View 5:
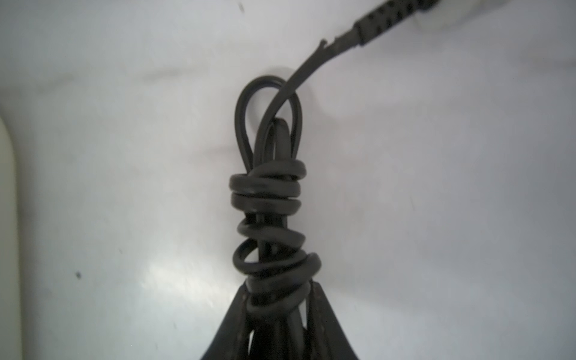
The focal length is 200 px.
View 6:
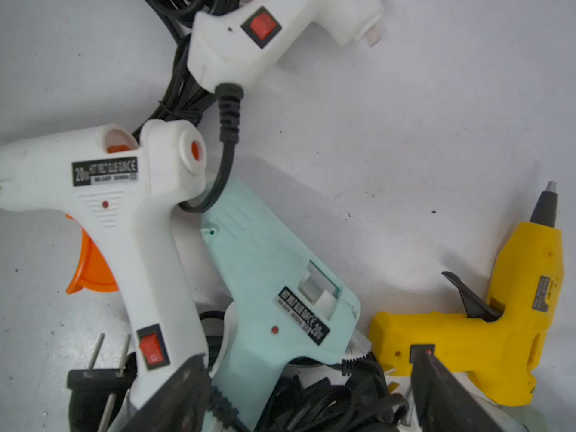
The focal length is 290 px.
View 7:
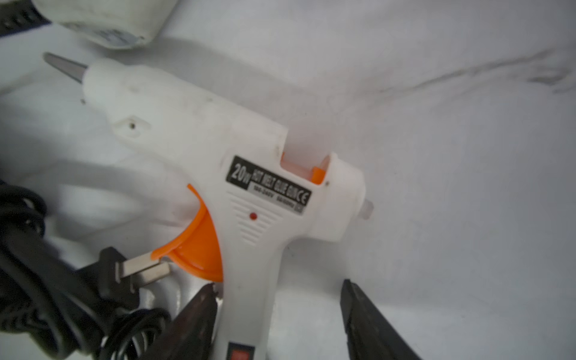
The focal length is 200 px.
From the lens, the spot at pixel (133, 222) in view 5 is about 95 millimeters away.
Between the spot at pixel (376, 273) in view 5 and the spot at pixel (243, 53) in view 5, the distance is 116 millimeters.
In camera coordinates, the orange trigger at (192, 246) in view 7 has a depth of 86 millimeters.
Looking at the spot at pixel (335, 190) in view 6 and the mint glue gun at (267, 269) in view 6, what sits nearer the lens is the mint glue gun at (267, 269) in view 6.
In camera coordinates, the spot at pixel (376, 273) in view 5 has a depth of 102 millimeters.
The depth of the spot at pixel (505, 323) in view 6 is 167 millimeters.
